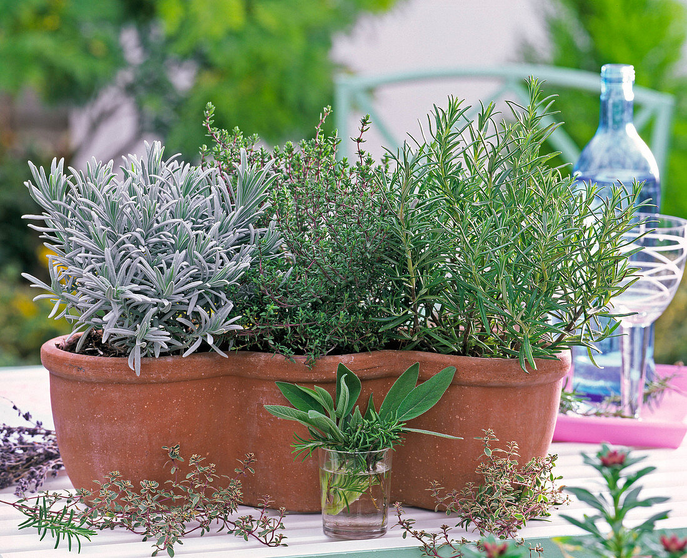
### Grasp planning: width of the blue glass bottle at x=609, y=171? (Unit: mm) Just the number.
86

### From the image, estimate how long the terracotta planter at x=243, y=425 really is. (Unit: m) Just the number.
0.419

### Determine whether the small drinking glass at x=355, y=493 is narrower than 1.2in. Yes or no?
No.

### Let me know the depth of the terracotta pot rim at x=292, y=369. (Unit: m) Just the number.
0.925

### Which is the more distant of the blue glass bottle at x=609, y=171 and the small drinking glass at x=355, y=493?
blue glass bottle

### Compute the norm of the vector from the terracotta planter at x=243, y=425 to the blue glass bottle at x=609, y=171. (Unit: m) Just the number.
0.476

